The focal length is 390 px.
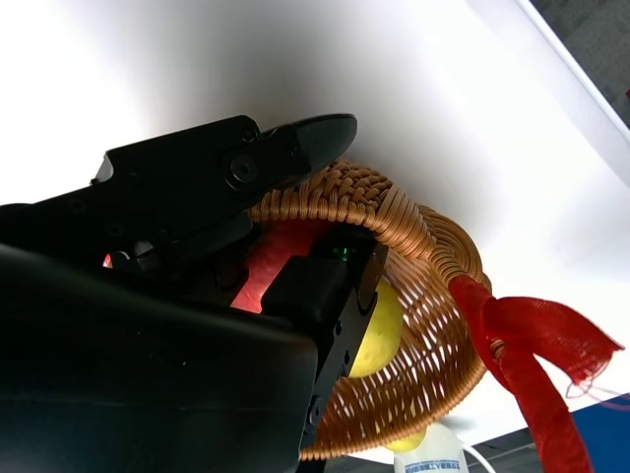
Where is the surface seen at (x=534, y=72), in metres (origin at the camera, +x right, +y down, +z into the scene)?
(0.102, -0.079, 0.181)

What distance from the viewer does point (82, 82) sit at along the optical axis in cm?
18.3

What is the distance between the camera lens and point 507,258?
28.7cm

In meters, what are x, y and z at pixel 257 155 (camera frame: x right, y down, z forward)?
(-0.014, -0.020, 0.092)

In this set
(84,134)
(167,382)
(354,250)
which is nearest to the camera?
(167,382)

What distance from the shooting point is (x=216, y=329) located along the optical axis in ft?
0.222

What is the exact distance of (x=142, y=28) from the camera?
0.548ft

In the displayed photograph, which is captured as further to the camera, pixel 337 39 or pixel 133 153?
pixel 337 39

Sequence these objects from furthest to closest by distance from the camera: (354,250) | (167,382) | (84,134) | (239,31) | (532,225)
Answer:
(532,225) > (84,134) > (239,31) > (354,250) > (167,382)

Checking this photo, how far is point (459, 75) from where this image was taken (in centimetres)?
18.3

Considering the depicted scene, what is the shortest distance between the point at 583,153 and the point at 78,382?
0.831 feet

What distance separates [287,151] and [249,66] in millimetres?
104

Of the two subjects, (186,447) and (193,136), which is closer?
(186,447)

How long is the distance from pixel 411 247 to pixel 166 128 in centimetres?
14.1

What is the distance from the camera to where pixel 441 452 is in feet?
1.210

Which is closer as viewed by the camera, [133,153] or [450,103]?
[133,153]

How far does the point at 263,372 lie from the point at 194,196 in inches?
1.55

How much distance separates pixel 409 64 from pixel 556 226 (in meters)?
0.161

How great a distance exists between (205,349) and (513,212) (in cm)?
24.0

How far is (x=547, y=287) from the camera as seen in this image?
1.029ft

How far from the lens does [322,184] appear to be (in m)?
0.139

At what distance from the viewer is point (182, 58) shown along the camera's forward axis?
177 mm

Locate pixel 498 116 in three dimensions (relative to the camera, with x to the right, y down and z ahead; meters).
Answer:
(0.094, -0.064, 0.200)
